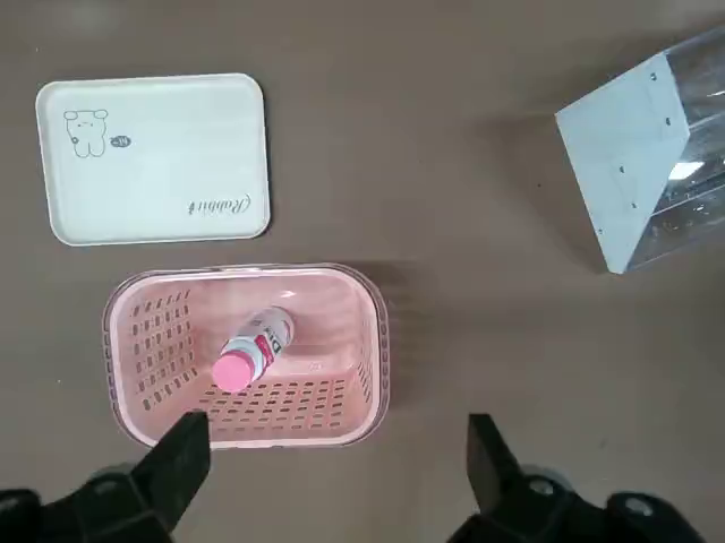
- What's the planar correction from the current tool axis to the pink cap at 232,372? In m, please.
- 0.126 metres left, 0.078 metres down
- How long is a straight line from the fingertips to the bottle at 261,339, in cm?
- 34.4 centimetres
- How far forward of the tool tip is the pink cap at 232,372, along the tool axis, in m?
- 0.267 metres
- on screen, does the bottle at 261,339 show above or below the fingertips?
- above
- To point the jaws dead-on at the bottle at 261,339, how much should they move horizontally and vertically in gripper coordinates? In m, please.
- 0.111 metres left, 0.059 metres down
